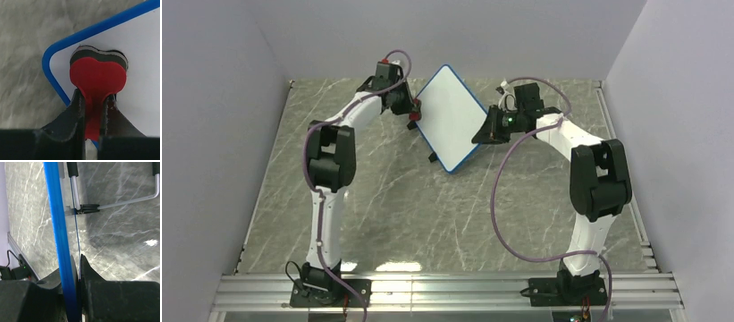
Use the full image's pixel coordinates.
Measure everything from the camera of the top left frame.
> So how much further back is the small red-and-black eraser at (98, 75) than the surface at (116, 115), then?
approx. 0.026 metres
> So how much further back is the surface at (149, 42) than the surface at (50, 125), then?
approx. 0.034 metres
> So how much further back is the surface at (35, 75) than the surface at (158, 33), then?
approx. 0.062 metres
> So how much further back is the surface at (14, 76) than the surface at (137, 111), then?
approx. 0.023 metres
> Can you estimate how far the surface at (50, 125) is from the small red-and-black eraser at (98, 75)?
approx. 0.047 metres
